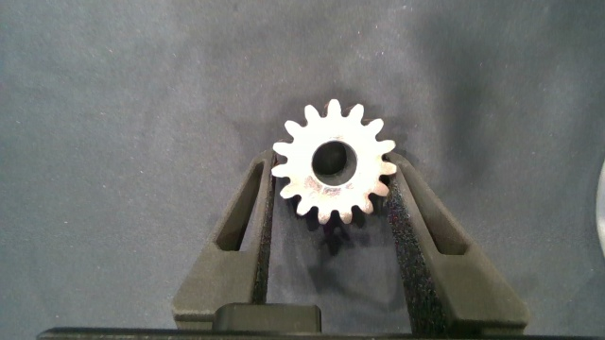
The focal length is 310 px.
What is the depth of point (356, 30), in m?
0.129
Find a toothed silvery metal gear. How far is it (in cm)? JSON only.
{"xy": [335, 166], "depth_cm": 12.6}
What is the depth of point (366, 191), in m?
0.109
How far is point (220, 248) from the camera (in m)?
0.078
